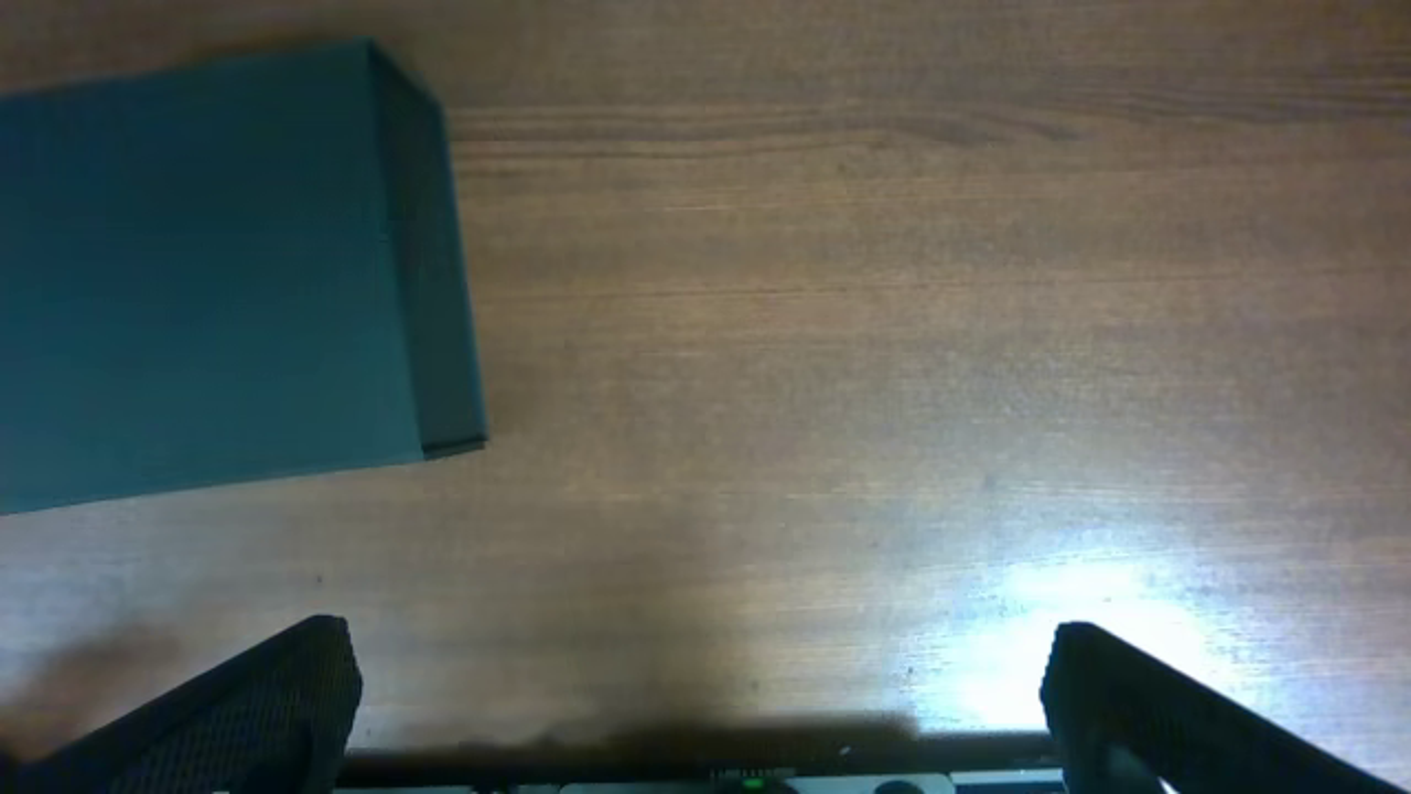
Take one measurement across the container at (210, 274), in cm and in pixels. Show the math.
Actual size ≈ 17.9 cm
Edges: (193, 67), (245, 478)
Size in the image = sqrt((245 - 193)^2 + (478 - 67)^2) = 414 px
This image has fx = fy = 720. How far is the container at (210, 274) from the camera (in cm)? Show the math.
Distance = focal length * actual size / size in the image = 720 * 17.9 / 414 = 31.1 cm
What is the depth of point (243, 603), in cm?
39.4
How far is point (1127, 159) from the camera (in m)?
0.370
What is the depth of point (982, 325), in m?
0.374
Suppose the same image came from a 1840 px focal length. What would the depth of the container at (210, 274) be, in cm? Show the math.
Distance = focal length * actual size / size in the image = 1840 * 17.9 / 414 = 79.6 cm
